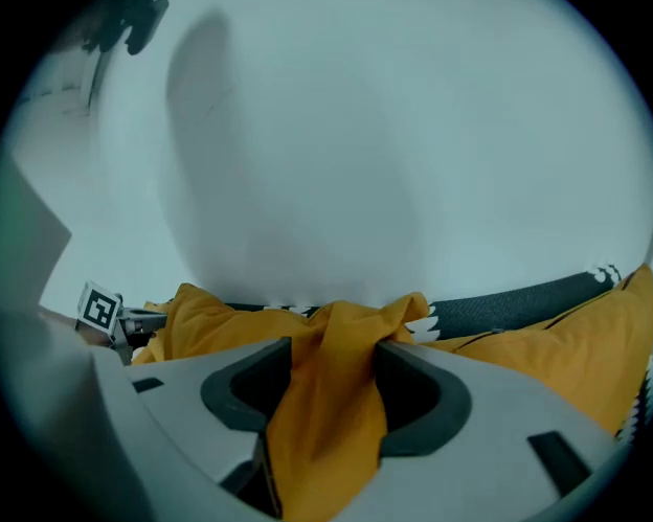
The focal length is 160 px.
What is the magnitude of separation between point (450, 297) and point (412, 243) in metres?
0.108

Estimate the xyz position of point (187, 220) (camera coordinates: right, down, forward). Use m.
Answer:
(-0.316, -0.093, 0.287)

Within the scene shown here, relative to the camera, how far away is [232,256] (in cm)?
28.9

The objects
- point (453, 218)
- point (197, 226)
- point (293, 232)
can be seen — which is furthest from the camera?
point (197, 226)

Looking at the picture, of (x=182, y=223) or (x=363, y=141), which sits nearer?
(x=363, y=141)

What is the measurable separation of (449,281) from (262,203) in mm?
289

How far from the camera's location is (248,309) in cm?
33.1

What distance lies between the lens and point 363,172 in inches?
6.25

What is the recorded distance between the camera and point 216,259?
313mm

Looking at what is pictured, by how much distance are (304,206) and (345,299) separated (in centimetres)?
15.7

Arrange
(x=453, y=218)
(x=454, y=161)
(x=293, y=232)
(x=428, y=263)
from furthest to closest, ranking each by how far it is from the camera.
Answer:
(x=293, y=232)
(x=428, y=263)
(x=453, y=218)
(x=454, y=161)

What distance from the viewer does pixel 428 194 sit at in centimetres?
14.8

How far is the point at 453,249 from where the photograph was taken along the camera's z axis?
0.165 m

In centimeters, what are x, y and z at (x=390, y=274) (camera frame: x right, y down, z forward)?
(8.9, 1.9, 20.8)

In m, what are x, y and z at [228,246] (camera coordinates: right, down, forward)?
(-0.191, -0.029, 0.280)

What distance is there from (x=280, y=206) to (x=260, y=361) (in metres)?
0.191

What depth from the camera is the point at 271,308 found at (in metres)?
0.320

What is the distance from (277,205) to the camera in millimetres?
209

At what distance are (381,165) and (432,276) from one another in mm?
155

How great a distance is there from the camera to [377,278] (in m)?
0.217

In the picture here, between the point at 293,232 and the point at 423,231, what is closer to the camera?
the point at 423,231

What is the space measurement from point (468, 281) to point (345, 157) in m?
0.229

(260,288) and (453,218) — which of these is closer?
(453,218)
